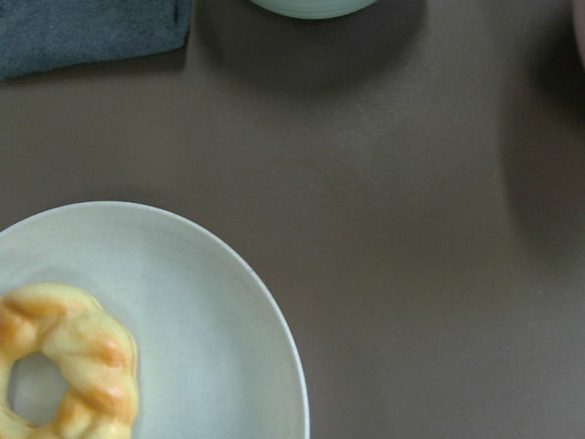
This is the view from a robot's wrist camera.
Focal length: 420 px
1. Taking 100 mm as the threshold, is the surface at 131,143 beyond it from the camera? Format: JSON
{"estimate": true}
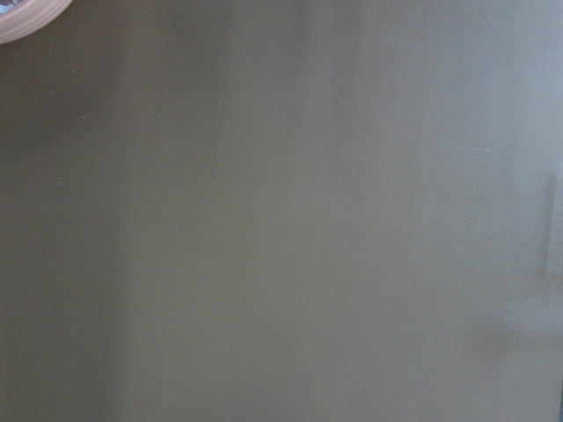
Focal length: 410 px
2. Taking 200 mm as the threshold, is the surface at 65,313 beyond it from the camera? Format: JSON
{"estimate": true}
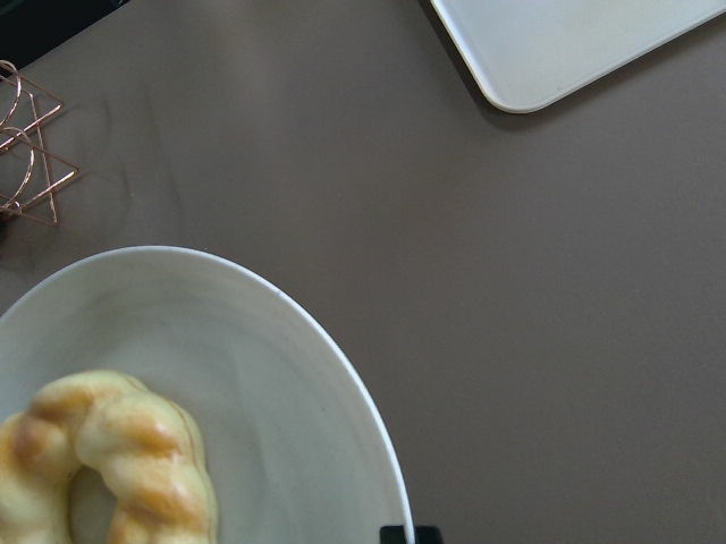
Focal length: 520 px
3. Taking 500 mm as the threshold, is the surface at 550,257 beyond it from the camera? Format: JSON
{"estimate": false}
